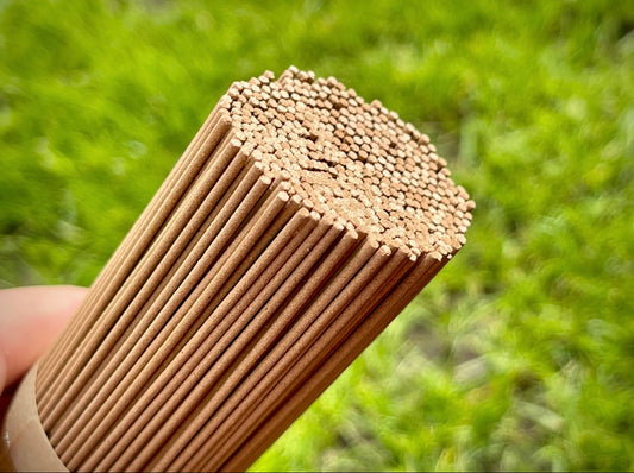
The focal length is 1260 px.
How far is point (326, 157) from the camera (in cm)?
16.5
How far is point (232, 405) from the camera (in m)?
0.168
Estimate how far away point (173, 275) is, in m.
0.166
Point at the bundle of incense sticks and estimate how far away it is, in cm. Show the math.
Pixel: (250, 281)
Endpoints: (68, 466), (403, 124)
Size in the image = sqrt((403 - 68)^2 + (466 - 124)^2) = 479 px
Physical size ≈ 6.3 cm
Depth = focal length * physical size / size in the image = 1260 * 6.3 / 479 = 16.6 cm
